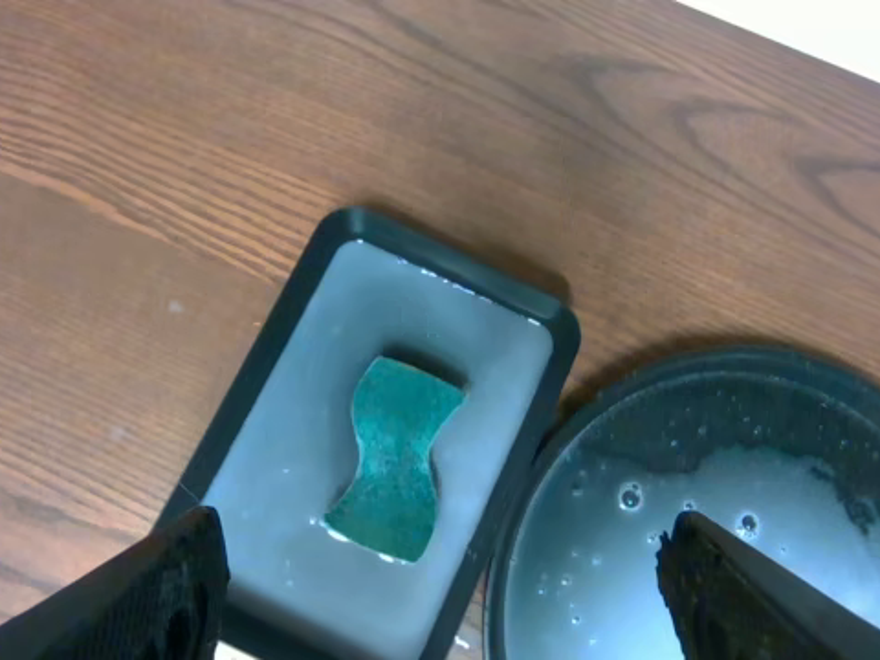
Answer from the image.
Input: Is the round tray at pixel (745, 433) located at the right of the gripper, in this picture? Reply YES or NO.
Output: YES
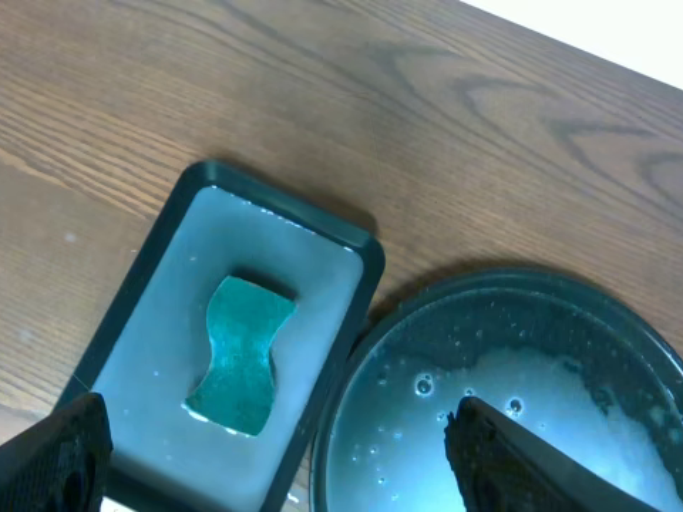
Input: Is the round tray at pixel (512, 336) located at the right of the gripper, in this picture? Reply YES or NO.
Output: YES
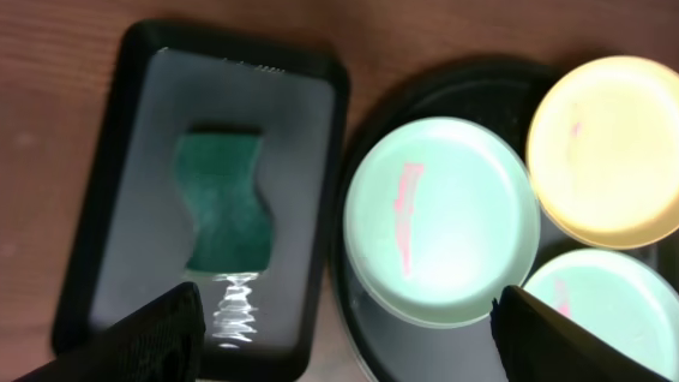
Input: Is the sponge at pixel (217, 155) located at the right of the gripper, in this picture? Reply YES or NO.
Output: NO
